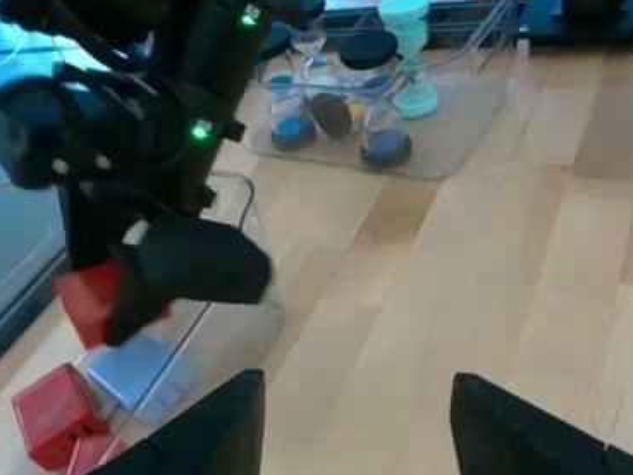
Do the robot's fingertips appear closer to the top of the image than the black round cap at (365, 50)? No
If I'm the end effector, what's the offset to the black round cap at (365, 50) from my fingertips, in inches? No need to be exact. Right: 1 inch, then up: 3 inches, then forward: 14 inches
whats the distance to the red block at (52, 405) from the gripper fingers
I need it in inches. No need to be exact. 13 inches
